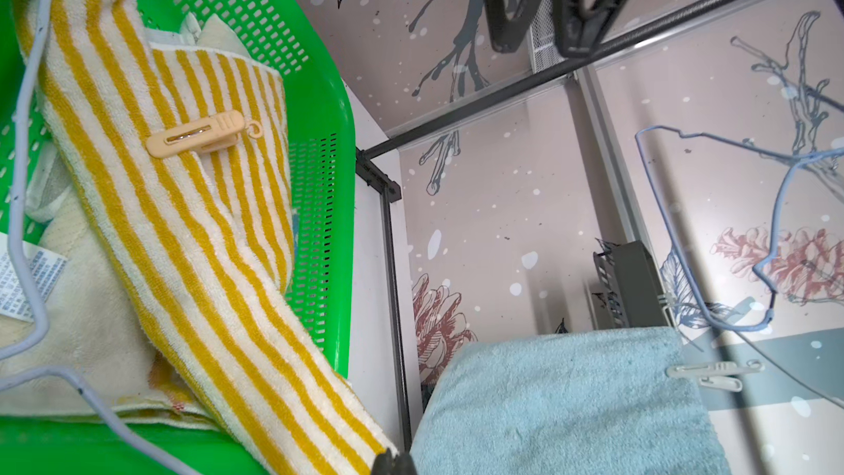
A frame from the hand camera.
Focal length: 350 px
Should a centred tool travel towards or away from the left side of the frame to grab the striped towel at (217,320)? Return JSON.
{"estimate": "towards"}
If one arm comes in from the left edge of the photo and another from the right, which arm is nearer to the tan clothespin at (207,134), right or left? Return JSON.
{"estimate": "left"}
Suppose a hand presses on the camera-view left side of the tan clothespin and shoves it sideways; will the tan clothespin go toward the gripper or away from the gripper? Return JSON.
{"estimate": "toward the gripper"}
